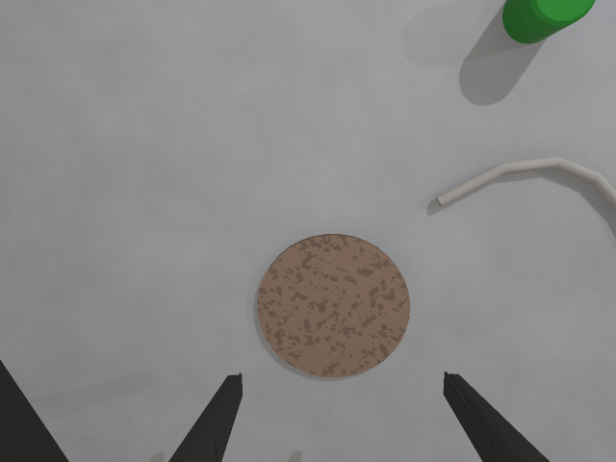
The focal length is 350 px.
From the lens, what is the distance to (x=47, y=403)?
23.5 centimetres

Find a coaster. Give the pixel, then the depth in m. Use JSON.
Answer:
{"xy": [333, 305], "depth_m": 0.206}

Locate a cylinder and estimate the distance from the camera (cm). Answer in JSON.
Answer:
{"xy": [541, 17], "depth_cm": 15.0}

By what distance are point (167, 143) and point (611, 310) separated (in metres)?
0.27

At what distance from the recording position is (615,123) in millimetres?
181

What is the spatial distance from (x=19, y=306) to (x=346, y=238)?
0.21 m

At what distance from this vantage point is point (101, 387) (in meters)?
0.23

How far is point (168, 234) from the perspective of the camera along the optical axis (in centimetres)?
20.6

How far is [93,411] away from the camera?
0.23 meters

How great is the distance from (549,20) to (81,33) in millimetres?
228

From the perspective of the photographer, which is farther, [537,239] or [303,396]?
[303,396]

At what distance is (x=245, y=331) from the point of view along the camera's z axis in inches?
8.53

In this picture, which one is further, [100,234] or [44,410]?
[44,410]

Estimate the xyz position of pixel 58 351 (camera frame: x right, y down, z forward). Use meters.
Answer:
(-0.162, 0.078, 0.227)

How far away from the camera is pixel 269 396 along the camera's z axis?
225mm

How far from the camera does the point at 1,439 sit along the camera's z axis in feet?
3.38

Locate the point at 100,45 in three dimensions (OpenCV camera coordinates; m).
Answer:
(-0.111, -0.099, 0.187)

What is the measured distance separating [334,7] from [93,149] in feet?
0.50

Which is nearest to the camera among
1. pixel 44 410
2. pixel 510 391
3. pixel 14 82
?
pixel 14 82
